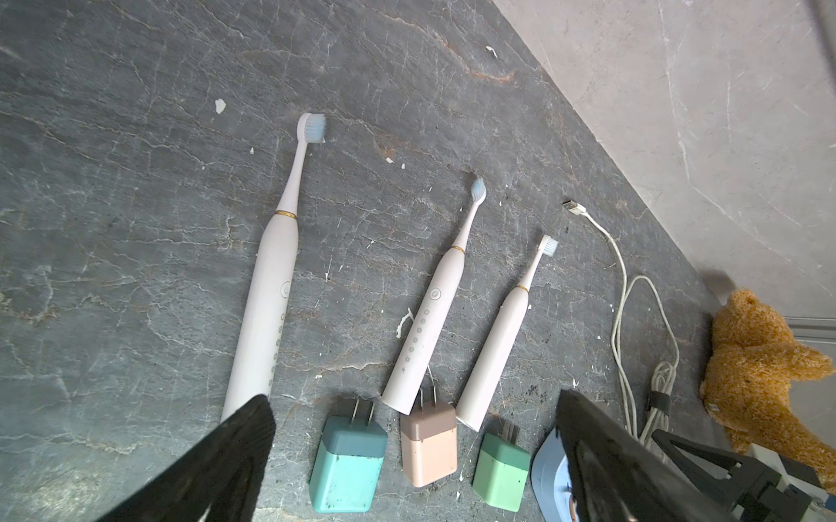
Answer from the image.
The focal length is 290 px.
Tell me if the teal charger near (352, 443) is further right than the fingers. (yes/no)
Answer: no
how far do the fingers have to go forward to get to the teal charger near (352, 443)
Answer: about 58 mm
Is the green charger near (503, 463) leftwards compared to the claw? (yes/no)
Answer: no
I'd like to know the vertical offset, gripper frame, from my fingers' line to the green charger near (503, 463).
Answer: 180 mm down
